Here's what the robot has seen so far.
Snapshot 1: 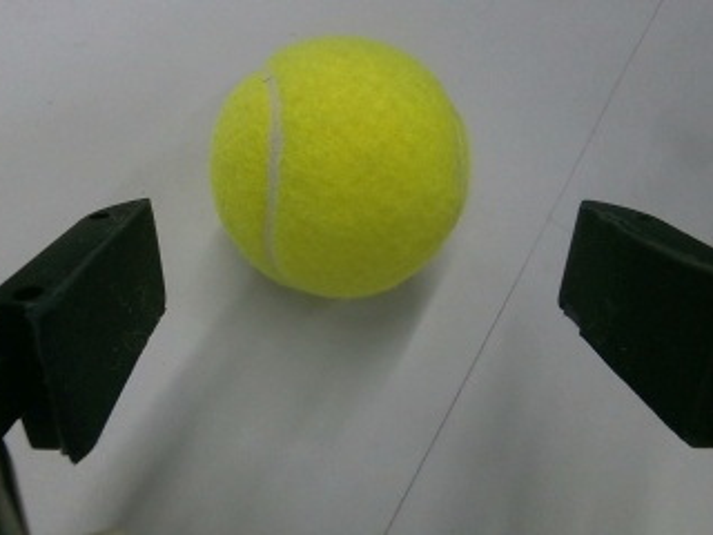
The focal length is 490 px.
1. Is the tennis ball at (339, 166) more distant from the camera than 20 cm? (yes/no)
No
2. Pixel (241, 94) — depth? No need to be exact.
11 cm
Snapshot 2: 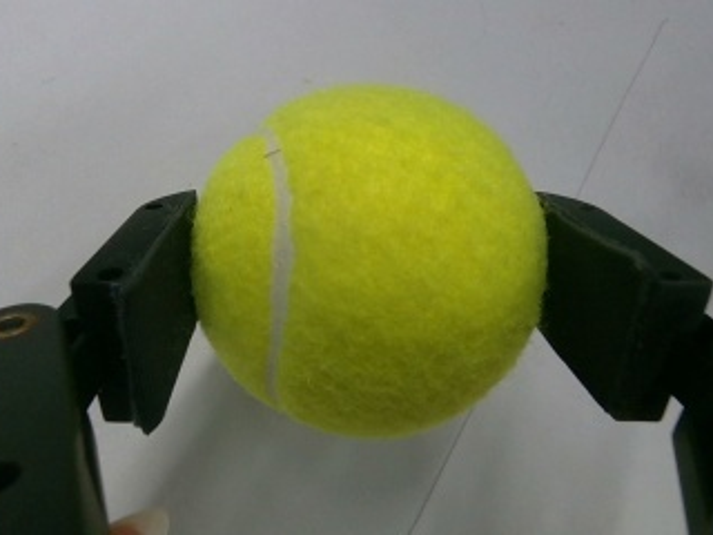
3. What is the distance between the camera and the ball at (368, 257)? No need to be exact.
8 cm
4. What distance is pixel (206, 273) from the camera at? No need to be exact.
9 cm
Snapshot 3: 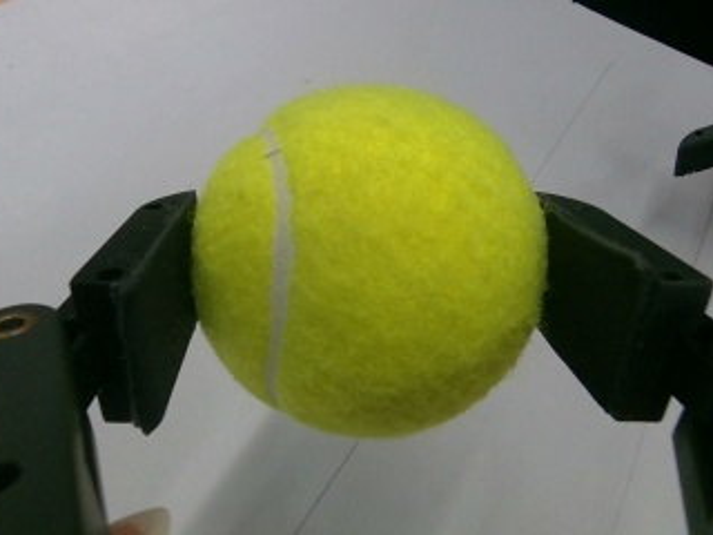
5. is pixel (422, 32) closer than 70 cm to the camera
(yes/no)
Yes
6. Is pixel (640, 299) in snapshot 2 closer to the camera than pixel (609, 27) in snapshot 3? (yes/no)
Yes
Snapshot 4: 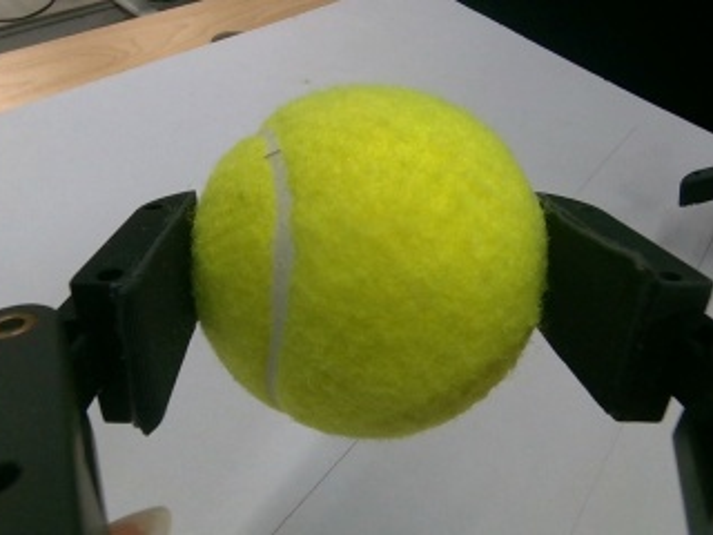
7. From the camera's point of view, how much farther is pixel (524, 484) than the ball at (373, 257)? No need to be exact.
14 cm
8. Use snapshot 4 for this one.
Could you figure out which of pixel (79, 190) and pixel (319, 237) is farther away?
Pixel (79, 190)
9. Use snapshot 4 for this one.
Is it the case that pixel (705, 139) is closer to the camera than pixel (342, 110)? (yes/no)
No
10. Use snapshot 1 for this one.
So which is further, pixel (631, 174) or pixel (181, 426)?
Pixel (631, 174)
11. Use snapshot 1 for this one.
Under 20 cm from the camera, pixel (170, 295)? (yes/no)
Yes
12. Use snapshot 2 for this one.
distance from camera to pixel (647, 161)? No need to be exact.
21 cm
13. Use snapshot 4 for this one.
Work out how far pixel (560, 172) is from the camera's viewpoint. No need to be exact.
38 cm
